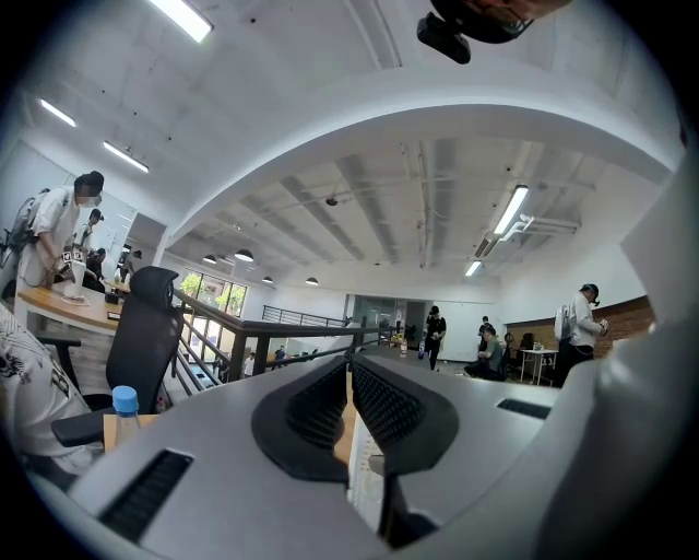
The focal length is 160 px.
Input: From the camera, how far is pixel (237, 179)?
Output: 133 cm or so.
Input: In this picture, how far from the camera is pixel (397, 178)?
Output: Estimated at 281 cm.
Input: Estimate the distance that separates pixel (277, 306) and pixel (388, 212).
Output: Estimated: 615 cm.
